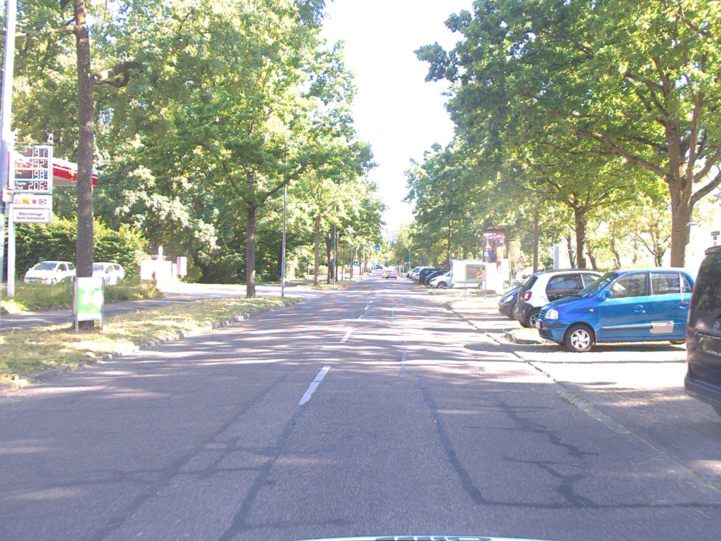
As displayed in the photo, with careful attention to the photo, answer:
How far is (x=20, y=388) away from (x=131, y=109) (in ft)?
40.4

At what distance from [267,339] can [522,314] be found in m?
6.66

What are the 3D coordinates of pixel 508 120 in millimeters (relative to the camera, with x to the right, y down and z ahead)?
(5723, -5533, 27909)

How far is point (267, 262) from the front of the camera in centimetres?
7719

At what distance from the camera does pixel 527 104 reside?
2244 centimetres

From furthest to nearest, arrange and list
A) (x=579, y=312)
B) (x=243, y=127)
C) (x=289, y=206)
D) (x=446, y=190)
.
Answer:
(x=446, y=190), (x=289, y=206), (x=243, y=127), (x=579, y=312)

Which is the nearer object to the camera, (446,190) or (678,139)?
(678,139)

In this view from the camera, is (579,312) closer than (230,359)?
No

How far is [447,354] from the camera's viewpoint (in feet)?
43.9

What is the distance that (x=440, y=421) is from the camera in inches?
294

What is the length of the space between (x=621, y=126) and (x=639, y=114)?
3.90ft

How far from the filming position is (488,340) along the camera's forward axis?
53.3 feet

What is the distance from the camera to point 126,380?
10.9m

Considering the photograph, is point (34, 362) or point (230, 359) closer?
point (34, 362)

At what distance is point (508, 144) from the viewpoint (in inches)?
1086

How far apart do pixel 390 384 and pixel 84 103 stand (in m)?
10.2

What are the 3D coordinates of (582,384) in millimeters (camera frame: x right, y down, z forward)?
(3059, 1500, 9881)

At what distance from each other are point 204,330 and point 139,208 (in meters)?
37.6

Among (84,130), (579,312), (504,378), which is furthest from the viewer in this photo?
(84,130)

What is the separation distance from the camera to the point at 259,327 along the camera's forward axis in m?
21.1

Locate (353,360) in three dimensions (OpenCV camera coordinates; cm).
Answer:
(-12, 147, 1246)

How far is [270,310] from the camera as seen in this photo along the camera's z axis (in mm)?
29923

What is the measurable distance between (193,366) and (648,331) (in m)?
8.52
